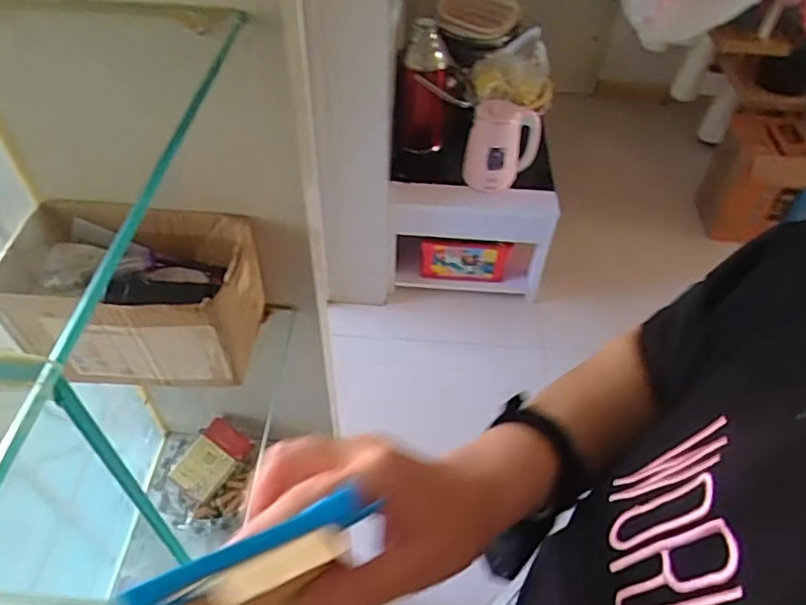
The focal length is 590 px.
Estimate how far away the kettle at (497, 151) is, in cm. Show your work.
Edges: (498, 99), (498, 191)
True size ≈ 24.0 cm
Apparent size = 191 − 99 = 92 px
Depth = focal length × true size / apparent size = 590 × 24.0 / 92 = 153.9 cm
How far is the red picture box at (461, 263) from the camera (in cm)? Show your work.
Edges: (420, 258), (507, 263)
True size ≈ 25.4 cm
Apparent size = √((507 − 420)² + (263 − 258)²) = 87 px
Depth = focal length × true size / apparent size = 590 × 25.4 / 87 = 172.3 cm
